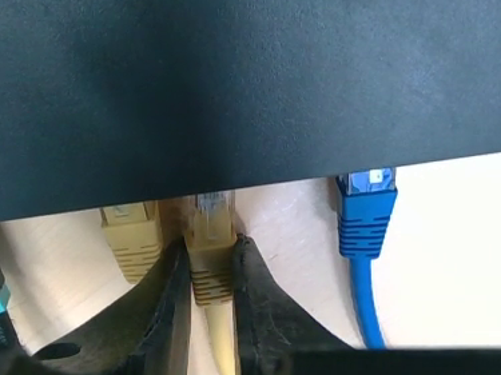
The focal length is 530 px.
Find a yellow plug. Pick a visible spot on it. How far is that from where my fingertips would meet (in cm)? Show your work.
Where the fingertips would meet: at (214, 249), depth ≈ 14.9 cm
Yellow plug: at (130, 224), depth ≈ 13.1 cm
Forward = object depth - fingertip depth = 13.1 - 14.9 = -1.8 cm
Right of the fingertips ≈ -2.0 cm
Down from the fingertips ≈ -0.8 cm
Distance = √(forward² + right² + down²) = √((-1.8)² + (-2.0)² + (-0.8)²) = 2.8 cm
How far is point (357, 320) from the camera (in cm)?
16.9
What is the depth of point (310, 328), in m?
0.083
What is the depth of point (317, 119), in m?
0.098
